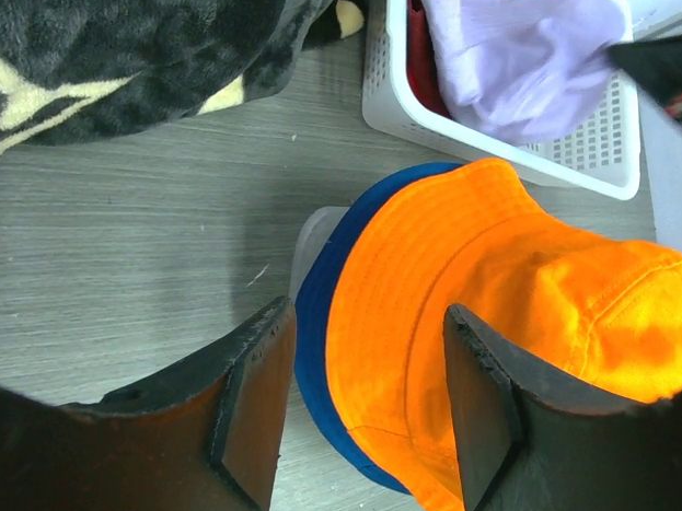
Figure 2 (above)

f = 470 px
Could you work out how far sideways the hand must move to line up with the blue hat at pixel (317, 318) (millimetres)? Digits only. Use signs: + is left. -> 30
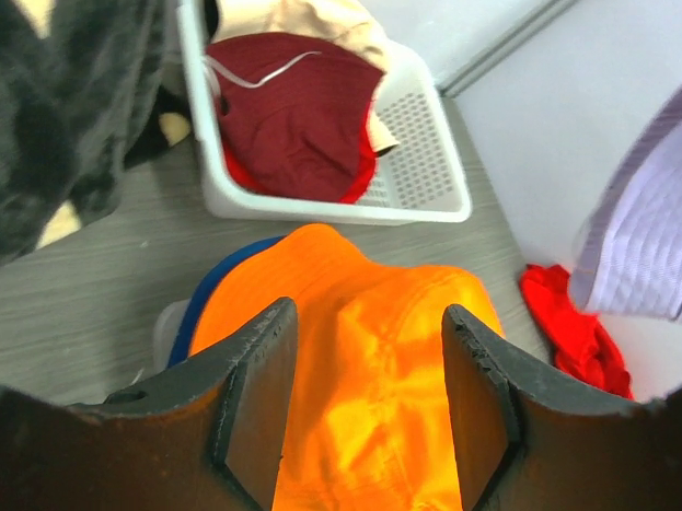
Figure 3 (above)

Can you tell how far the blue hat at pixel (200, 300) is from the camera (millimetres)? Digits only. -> 316
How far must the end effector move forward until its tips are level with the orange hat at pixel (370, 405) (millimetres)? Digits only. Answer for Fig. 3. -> 14
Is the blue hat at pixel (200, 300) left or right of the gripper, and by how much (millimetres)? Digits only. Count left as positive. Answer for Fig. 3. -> 114
